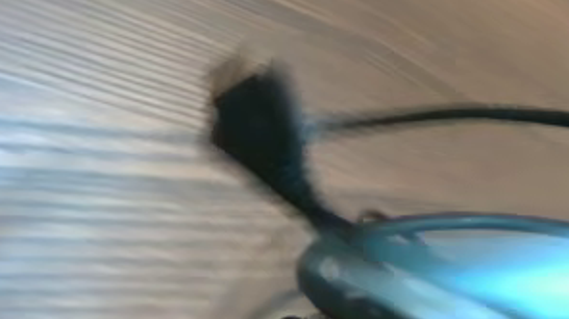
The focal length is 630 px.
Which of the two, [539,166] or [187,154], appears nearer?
[187,154]

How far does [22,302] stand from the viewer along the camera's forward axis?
0.270 metres

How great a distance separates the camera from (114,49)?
12.39 inches

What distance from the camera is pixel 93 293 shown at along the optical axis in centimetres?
28.7

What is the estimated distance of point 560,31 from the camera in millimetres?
589

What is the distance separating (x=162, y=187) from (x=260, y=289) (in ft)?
0.249

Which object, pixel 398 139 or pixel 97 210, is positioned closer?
pixel 97 210

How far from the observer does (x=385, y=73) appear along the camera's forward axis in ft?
1.401

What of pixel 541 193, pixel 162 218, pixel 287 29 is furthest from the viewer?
pixel 541 193

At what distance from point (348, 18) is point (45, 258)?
0.244 metres

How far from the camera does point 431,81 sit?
0.456 meters

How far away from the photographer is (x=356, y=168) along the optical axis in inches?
15.52

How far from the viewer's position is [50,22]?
0.979ft

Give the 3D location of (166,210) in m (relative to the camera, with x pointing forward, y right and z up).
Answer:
(0.314, -0.057, -0.025)

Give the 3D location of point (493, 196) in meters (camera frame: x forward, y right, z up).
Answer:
(0.474, 0.162, -0.029)

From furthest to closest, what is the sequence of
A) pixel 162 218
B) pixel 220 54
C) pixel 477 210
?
pixel 477 210, pixel 220 54, pixel 162 218

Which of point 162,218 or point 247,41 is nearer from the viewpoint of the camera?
point 162,218

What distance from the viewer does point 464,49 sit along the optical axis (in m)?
0.489

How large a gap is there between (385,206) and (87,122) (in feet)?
0.639

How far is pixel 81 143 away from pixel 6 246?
0.182ft

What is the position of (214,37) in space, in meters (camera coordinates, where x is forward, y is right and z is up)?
(0.351, -0.038, 0.068)

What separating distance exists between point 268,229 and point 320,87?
0.098 metres

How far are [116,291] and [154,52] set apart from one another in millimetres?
120
